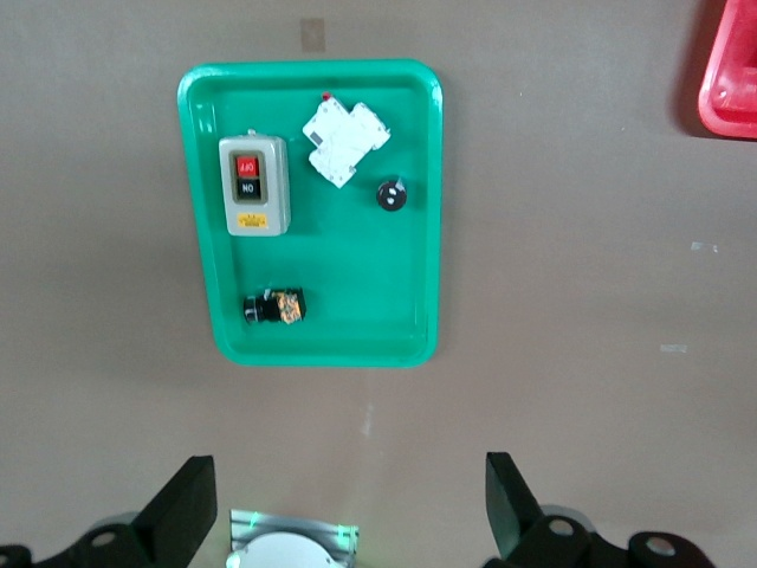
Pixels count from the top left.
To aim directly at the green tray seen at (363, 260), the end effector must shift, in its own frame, up.
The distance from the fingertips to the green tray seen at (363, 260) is 37.3 cm.
